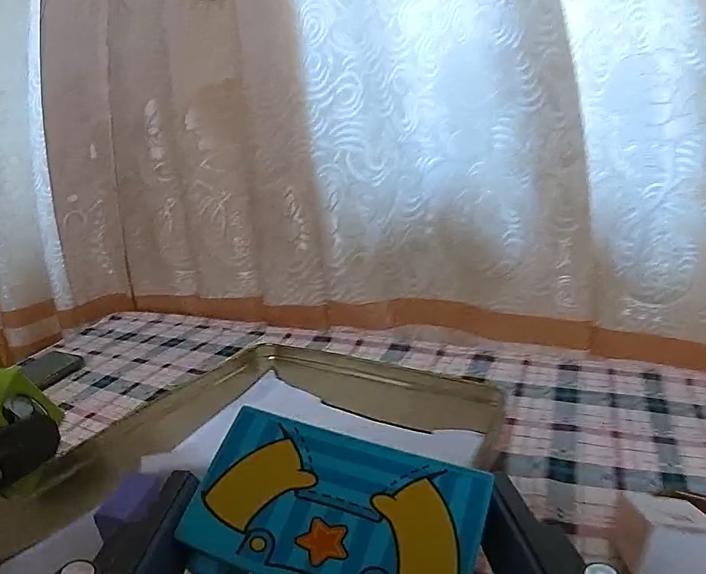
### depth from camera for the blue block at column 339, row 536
8.5 cm.

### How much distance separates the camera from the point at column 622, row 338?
41.3 cm.

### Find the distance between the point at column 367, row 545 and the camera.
8.3 cm.

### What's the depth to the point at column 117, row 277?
63.1 cm.

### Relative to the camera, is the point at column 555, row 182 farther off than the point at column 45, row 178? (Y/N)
N.

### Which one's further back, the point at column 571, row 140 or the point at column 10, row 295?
The point at column 10, row 295.

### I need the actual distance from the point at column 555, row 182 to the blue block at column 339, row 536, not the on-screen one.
38.4 cm.

